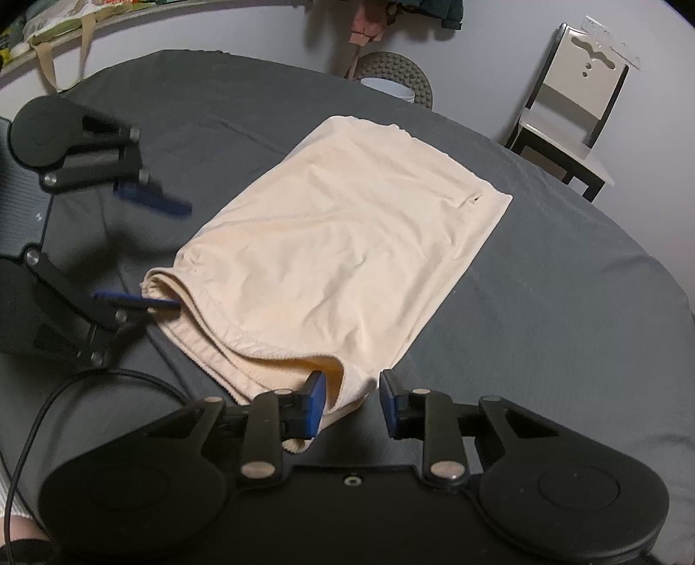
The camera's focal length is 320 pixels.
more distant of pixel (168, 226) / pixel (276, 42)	pixel (276, 42)
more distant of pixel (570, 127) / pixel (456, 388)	pixel (570, 127)
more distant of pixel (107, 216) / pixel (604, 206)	pixel (604, 206)
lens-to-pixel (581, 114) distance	1.003 metres
